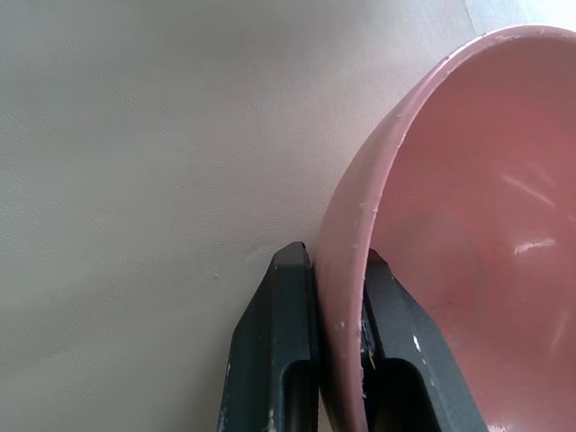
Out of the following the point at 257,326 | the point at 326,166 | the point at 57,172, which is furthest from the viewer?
the point at 326,166

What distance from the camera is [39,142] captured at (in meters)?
0.084

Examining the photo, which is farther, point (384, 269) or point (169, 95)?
point (169, 95)

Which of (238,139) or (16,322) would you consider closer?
(16,322)

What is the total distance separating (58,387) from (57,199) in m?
0.042

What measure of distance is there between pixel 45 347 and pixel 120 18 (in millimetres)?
85

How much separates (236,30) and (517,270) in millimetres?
126

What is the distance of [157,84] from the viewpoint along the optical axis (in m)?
0.097

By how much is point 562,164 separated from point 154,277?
136 mm

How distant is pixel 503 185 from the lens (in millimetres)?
123

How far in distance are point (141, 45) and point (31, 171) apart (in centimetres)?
4.4

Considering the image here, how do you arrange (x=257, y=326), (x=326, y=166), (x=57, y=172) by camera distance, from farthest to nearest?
(x=326, y=166)
(x=57, y=172)
(x=257, y=326)

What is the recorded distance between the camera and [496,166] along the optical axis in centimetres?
12.0

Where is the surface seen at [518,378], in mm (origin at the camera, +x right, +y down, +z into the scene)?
(79, 55, 120)

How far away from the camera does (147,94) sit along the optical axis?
0.096 metres

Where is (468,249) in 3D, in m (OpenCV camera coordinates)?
(0.065, 0.012, 0.125)

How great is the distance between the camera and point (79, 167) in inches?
3.42

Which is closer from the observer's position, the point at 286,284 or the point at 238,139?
the point at 286,284

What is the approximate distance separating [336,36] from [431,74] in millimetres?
74

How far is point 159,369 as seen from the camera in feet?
0.283

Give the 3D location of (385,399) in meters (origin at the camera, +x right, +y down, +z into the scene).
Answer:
(0.018, 0.031, 0.061)

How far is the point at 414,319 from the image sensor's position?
2.56 inches

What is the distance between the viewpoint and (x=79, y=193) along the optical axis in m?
0.086
